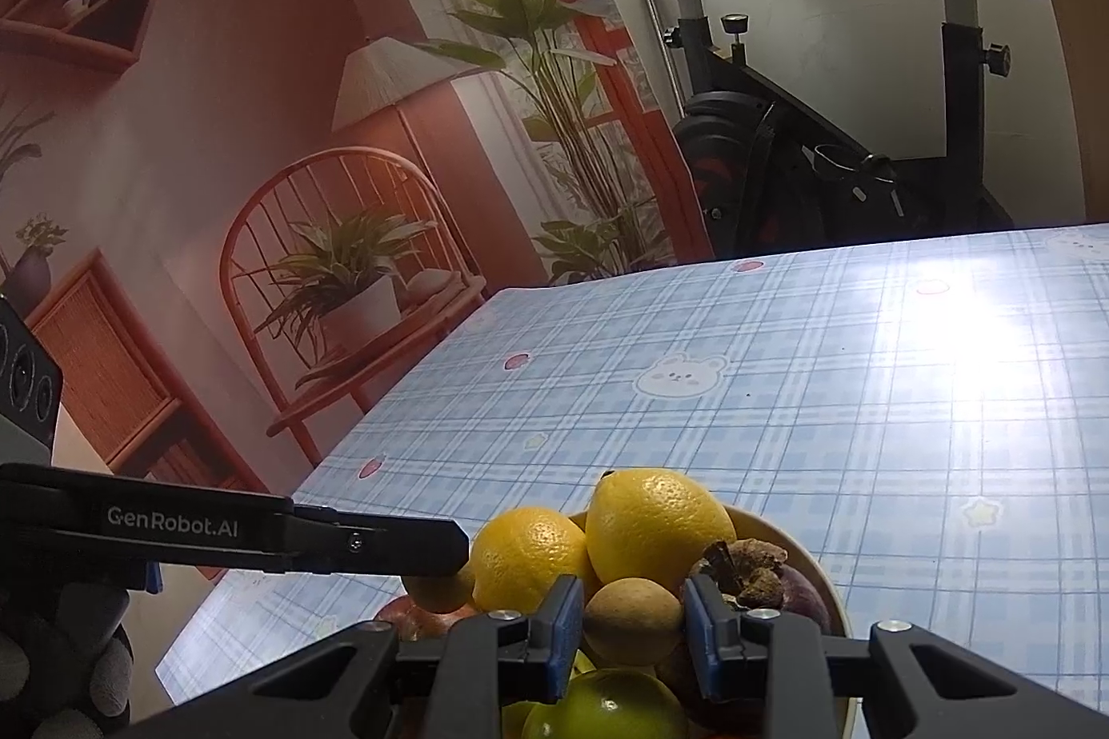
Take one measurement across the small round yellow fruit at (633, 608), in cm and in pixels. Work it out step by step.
Real span ~ 2.0 cm
Endpoints: (633, 577), (633, 665)
Span in pixels = 665 - 577 = 88 px
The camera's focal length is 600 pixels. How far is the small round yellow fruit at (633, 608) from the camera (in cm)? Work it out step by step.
Depth = focal length * real span / span in pixels = 600 * 2.0 / 88 = 13.6 cm
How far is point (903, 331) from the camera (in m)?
0.348
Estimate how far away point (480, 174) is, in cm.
98.3
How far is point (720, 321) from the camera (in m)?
0.451
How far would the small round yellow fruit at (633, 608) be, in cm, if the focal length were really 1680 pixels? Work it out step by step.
Depth = focal length * real span / span in pixels = 1680 * 2.0 / 88 = 38.2 cm
